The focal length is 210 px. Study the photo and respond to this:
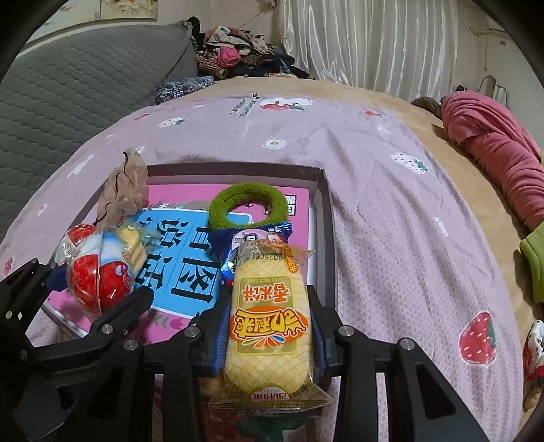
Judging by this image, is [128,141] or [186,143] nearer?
[186,143]

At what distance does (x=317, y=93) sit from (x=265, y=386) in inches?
35.38

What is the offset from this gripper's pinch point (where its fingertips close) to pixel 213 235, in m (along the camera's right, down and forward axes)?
(-0.049, -0.038, 0.042)

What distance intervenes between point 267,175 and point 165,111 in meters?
0.54

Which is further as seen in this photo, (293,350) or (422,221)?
(422,221)

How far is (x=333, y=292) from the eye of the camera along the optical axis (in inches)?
5.09

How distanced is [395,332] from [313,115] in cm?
45.0

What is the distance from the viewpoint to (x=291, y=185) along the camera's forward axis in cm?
23.4

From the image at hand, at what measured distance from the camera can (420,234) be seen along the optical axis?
187 millimetres

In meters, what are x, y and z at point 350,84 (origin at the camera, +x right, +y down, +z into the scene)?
(0.847, -1.614, 1.641)

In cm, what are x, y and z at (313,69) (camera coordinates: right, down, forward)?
(43.6, -167.8, 154.5)

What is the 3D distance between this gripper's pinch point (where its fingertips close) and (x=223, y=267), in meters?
0.04

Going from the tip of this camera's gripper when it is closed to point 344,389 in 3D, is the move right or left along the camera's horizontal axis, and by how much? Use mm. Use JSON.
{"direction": "right", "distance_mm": 22}

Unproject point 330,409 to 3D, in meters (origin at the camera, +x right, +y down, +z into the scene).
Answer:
(0.038, 0.109, 0.094)

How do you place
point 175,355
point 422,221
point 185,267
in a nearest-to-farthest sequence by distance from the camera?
point 175,355, point 185,267, point 422,221

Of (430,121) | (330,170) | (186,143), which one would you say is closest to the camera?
(330,170)

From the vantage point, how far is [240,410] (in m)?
0.07

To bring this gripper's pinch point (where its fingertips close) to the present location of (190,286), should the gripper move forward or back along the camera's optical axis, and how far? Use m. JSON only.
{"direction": "forward", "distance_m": 0.033}

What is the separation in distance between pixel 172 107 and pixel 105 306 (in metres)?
0.68

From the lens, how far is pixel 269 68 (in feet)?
4.07

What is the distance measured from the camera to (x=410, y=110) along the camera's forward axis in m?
0.70

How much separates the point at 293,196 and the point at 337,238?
0.07 metres

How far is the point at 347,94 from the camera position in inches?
28.18

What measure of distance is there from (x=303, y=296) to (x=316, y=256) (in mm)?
79

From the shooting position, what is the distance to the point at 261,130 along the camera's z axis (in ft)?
1.11

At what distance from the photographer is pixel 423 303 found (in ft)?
0.45
